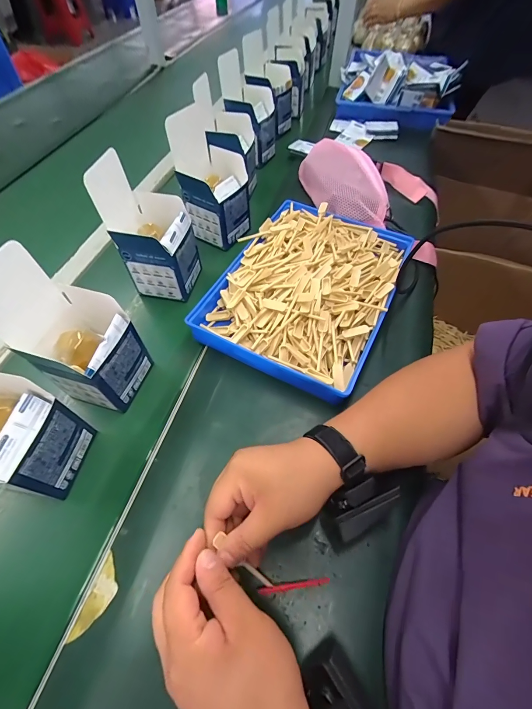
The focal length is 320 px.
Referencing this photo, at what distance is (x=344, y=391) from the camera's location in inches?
14.64

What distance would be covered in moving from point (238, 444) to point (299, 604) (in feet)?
0.530

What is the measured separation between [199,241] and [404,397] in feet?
1.426

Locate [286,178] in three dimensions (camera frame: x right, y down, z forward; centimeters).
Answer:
(4.4, -37.6, 68.1)

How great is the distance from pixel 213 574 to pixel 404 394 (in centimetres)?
25.1

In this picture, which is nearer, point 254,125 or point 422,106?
point 254,125

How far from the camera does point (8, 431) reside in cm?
28.7

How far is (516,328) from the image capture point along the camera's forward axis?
1.072 feet

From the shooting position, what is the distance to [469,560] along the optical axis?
0.244 m

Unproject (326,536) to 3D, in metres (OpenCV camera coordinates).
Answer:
(0.061, 0.186, 0.326)

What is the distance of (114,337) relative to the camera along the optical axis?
0.352m

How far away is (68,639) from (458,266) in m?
0.977

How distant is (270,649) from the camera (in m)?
0.217

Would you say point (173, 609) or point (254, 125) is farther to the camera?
point (254, 125)

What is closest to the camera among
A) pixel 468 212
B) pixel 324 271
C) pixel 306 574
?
pixel 306 574

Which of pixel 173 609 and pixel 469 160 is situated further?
pixel 469 160

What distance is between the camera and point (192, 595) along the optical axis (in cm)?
23.4

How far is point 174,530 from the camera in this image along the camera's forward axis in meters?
0.333

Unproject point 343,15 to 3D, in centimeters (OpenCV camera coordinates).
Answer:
(17.3, -76.0, 71.6)

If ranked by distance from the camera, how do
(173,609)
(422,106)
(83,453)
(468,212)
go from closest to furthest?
(173,609)
(83,453)
(422,106)
(468,212)

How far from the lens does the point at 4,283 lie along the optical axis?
0.993 ft

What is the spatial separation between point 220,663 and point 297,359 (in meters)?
0.277

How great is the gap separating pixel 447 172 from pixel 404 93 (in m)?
0.226
